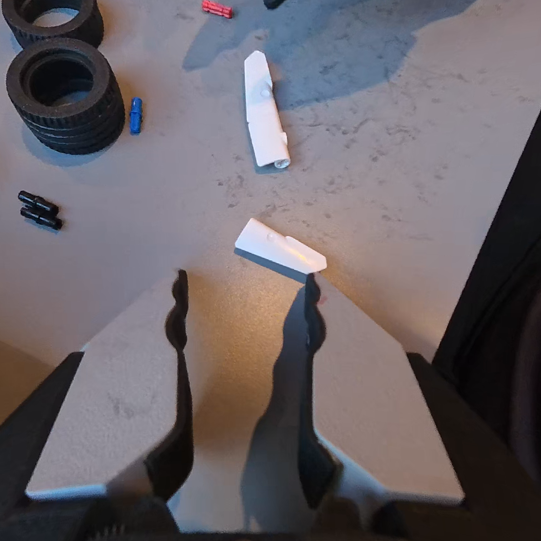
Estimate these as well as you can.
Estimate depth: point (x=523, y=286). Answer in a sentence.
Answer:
The depth of point (x=523, y=286) is 275 millimeters.
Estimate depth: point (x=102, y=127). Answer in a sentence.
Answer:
The depth of point (x=102, y=127) is 163 millimeters.
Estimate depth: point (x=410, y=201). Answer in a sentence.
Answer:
The depth of point (x=410, y=201) is 182 millimeters.
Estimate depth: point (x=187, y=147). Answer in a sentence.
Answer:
The depth of point (x=187, y=147) is 178 millimeters.
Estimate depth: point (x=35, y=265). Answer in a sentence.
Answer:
The depth of point (x=35, y=265) is 149 millimeters.
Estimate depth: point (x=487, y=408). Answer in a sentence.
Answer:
The depth of point (x=487, y=408) is 234 millimeters.
